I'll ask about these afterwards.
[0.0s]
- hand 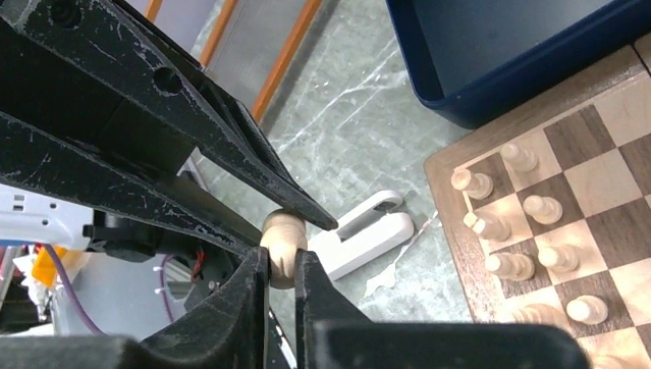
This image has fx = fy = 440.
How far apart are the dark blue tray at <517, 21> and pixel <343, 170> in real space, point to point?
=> About 18.8 centimeters.
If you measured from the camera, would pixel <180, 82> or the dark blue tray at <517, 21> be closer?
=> Pixel <180, 82>, it seems.
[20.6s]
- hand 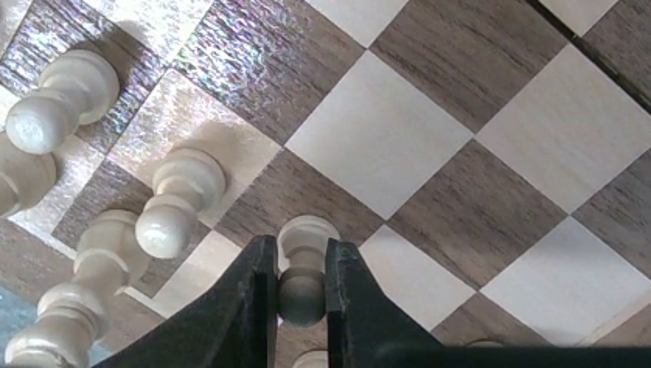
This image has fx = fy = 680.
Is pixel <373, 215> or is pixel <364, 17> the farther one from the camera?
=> The farther one is pixel <373, 215>.
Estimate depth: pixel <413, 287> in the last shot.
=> It's roughly 17.0 centimeters from the lens.
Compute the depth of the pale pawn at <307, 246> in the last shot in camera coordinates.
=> The camera is 16.2 centimeters from the pale pawn at <307, 246> in the last shot.
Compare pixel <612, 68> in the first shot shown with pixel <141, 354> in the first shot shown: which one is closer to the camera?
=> The nearer one is pixel <141, 354> in the first shot shown.
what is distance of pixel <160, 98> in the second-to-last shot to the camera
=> Maybe 13.9 centimeters.
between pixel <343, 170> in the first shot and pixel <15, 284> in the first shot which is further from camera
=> Pixel <15, 284> in the first shot sits farther back.
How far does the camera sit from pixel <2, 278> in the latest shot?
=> That's 18.3 centimeters.
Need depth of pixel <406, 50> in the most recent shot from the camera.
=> Its depth is about 14.0 centimeters.
